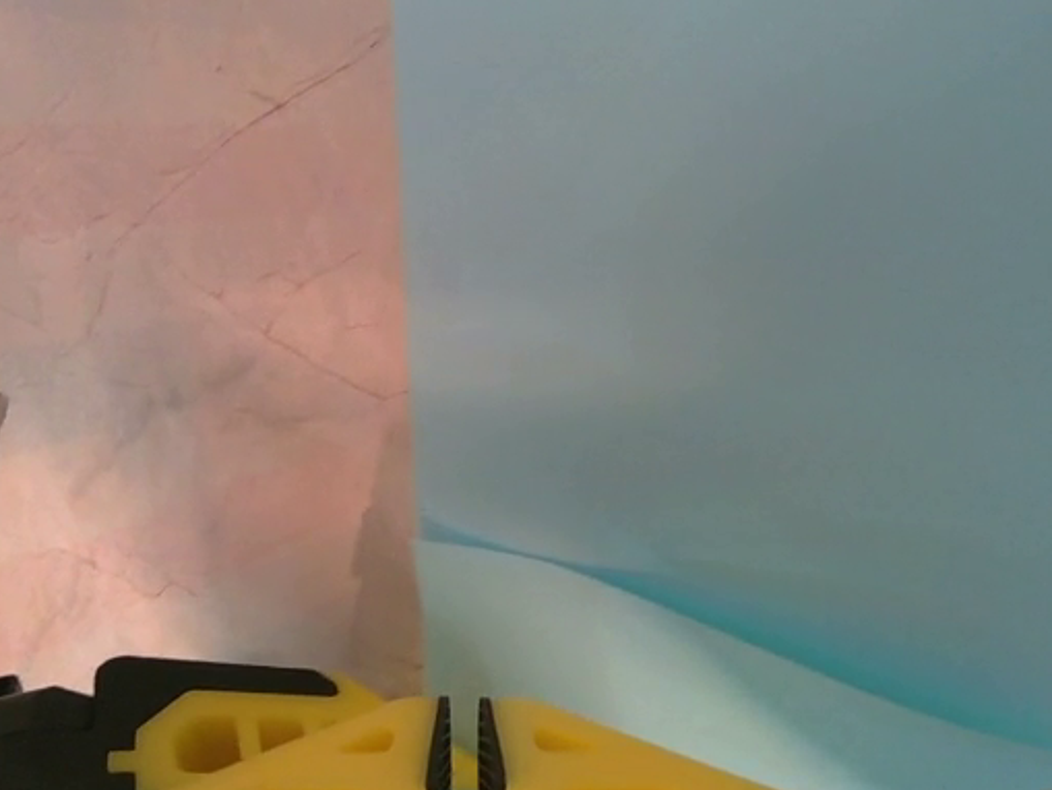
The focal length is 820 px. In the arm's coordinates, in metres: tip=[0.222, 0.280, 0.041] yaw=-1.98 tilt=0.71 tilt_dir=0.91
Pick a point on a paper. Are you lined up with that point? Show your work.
Paper: pixel (765, 201)
Going straight down, the gripper lands at: (608, 623)
Offset right in the image ≈ 0.017 m
Offset up in the image ≈ 0.059 m
Image right, in the arm's axes = (cos(yaw), sin(yaw)) = (cos(-1.98), sin(-1.98)) = (-0.398, -0.917)
Image up, in the arm's axes = (-sin(yaw), cos(yaw)) = (0.917, -0.398)
Move = offset right · image right + offset up · image up = 0.017 · (-0.398, -0.917) + 0.059 · (0.917, -0.398) = (0.047, -0.039) m
New position = tip + move = (0.222, 0.280) + (0.047, -0.039) = (0.269, 0.241) m
Length of the move = √(0.047² + (-0.039)²) = 0.061 m
Lined up (within 0.02 m)? 0.061 ≥ 0.02, so no
